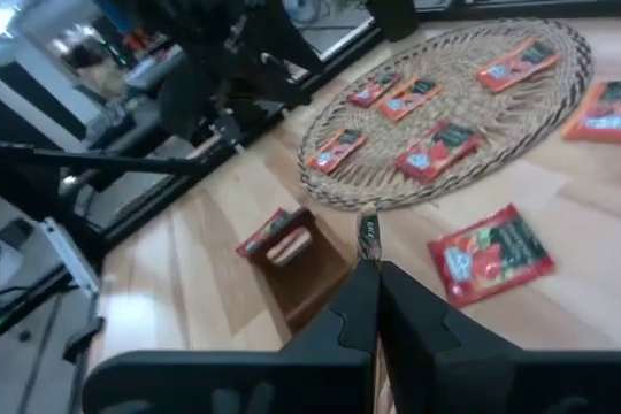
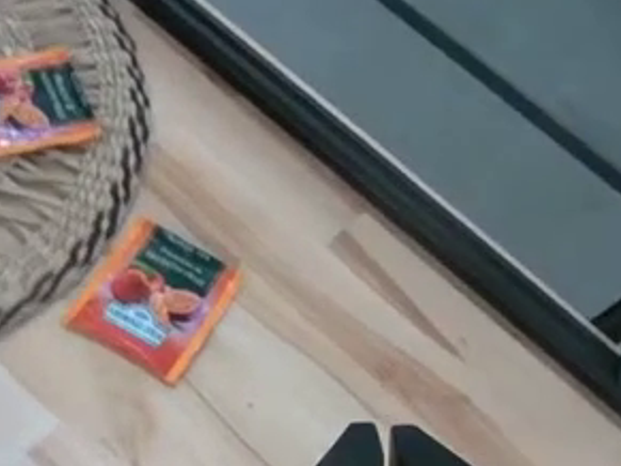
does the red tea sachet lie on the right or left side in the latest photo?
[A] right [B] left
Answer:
B
